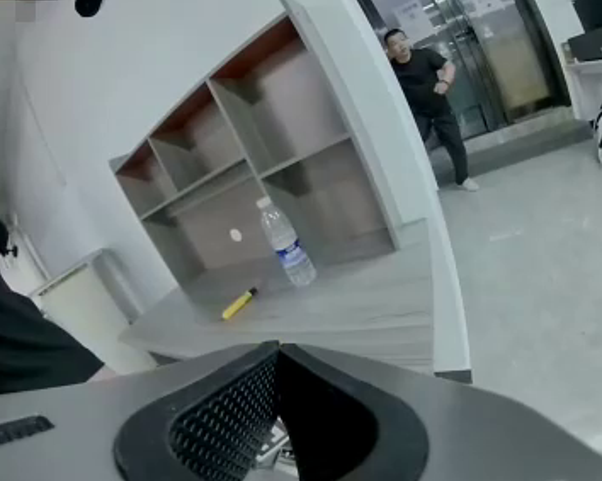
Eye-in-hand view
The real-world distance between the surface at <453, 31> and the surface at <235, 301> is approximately 356.3 cm.
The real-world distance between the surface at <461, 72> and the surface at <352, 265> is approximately 329.5 cm.
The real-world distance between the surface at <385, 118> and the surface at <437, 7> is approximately 318.0 cm.
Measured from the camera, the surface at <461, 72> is 243.8 cm away.
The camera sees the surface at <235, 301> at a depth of 64.0 cm.
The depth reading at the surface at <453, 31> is 218.8 cm.
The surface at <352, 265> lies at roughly 59.9 cm from the camera.
